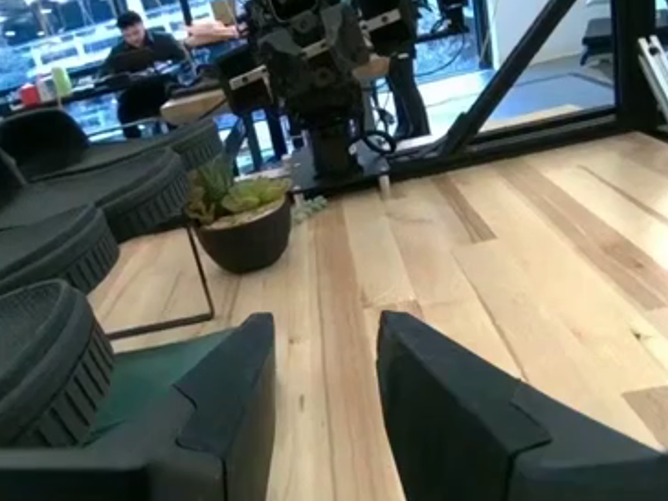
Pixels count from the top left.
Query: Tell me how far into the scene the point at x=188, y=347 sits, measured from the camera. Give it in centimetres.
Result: approx. 43.6 centimetres
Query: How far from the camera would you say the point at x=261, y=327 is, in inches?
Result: approx. 3.8 inches
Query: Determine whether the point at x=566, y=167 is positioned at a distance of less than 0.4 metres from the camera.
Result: no
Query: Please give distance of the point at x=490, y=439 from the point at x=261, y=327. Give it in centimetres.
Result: approx. 4.3 centimetres
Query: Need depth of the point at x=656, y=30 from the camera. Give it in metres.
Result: approx. 0.713 metres
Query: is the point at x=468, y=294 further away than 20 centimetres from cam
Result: yes
